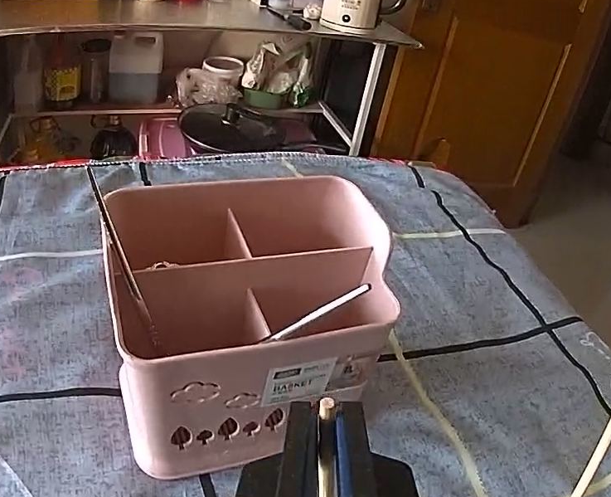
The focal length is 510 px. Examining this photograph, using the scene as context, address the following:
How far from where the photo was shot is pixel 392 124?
5.067 feet

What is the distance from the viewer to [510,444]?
1.076 ft

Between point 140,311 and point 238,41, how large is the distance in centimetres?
149.7

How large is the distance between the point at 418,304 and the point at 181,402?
0.255 metres

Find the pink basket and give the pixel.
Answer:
(245, 335)

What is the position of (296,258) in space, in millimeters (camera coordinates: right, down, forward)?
(-5, 5, 274)

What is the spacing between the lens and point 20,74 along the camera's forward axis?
1.249 m

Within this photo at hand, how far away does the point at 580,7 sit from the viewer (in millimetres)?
1433

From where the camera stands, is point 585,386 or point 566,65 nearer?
point 585,386

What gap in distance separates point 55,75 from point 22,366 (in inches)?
49.99

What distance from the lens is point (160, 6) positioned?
1220mm

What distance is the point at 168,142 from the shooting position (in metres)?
1.401

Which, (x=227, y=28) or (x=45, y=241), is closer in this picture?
(x=45, y=241)

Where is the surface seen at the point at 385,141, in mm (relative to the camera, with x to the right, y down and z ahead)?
(251, -340, 1578)

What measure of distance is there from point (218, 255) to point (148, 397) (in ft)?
0.325

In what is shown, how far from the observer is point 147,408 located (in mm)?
240

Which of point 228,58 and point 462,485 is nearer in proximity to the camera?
point 462,485

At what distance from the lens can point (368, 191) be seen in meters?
0.588
